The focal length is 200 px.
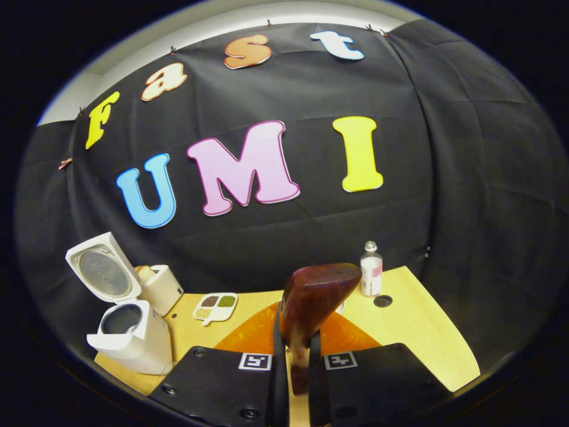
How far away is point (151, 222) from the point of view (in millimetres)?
655

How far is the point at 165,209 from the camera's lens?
0.649 metres

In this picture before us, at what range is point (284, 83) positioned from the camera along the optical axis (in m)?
0.560

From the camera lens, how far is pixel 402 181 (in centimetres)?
63.4

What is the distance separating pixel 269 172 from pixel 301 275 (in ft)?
1.954

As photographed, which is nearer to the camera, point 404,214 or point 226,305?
point 226,305

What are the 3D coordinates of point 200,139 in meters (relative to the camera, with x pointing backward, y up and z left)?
(-0.601, 0.304, 0.308)

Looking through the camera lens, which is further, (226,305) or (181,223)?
(181,223)

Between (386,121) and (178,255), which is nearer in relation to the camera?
(386,121)

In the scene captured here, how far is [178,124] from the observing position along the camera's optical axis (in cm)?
57.6

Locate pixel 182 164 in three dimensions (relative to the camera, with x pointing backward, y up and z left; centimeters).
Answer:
(-61.8, 20.6, 38.0)

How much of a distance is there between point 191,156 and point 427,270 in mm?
1172

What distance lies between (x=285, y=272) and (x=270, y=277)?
70 mm

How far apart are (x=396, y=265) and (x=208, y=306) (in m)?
0.796

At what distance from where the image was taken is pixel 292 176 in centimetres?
63.9

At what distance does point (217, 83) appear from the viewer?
54.7 centimetres

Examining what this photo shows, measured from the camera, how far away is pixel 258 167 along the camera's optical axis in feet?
2.067

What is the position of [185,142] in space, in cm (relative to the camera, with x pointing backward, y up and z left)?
(-59.8, 30.2, 37.1)

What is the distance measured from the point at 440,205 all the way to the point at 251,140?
80.6 centimetres

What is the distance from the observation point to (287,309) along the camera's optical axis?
76 millimetres

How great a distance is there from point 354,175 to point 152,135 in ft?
2.656
